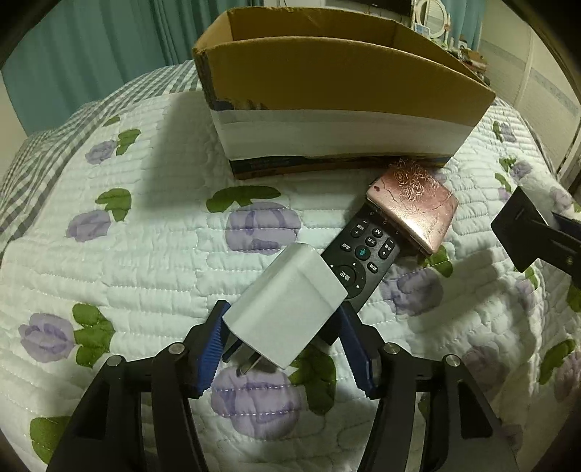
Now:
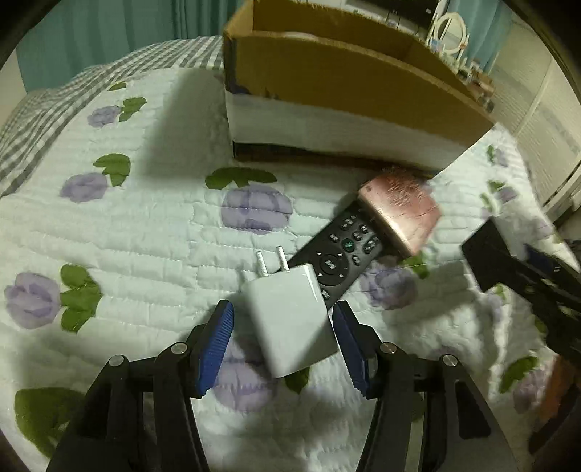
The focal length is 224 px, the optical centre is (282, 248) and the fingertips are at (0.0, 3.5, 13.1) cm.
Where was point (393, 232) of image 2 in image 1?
[409, 230]
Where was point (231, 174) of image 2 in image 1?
[233, 195]
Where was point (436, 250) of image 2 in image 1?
[458, 243]
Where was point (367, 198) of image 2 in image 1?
[376, 199]
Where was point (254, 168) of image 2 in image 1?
[256, 185]
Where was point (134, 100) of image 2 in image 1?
[129, 132]
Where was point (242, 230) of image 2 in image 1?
[249, 251]
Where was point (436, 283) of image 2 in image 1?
[463, 278]
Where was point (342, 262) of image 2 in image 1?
[357, 271]
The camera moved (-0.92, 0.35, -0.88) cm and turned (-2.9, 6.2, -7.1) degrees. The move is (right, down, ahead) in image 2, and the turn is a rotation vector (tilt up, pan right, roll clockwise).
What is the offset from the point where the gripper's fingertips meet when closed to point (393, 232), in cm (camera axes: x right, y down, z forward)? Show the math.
Match in image 1: (409, 230)
Lens distortion: too large to triangulate
Depth ~ 15.1 cm
Right of the camera ~ 8.2 cm
Down from the camera ~ -1.2 cm
Offset = (right, down, depth) - fingertips = (8.2, -1.2, 15.1) - (0.0, 3.5, 13.1) = (8.2, -4.7, 2.0) cm
Would the fingertips close on that exact spot? no
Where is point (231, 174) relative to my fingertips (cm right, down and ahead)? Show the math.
Match in image 1: (233, 195)
Lens distortion: too large to triangulate
Depth ~ 16.1 cm
Right of the camera ~ -3.8 cm
Down from the camera ~ -5.6 cm
Offset = (right, down, depth) - fingertips = (-3.8, -5.6, 16.1) - (0.0, 3.5, 13.1) = (-3.8, -9.1, 3.0) cm
Would the fingertips close on that exact spot? no
